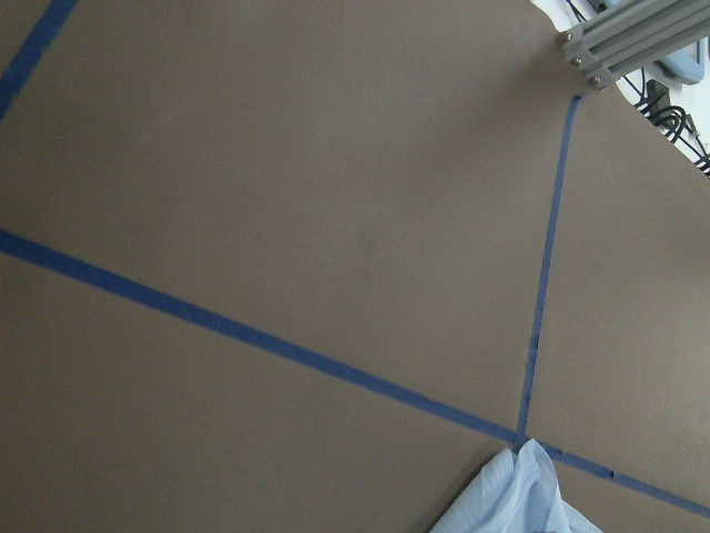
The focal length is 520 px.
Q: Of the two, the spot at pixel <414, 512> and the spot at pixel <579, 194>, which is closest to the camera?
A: The spot at pixel <414, 512>.
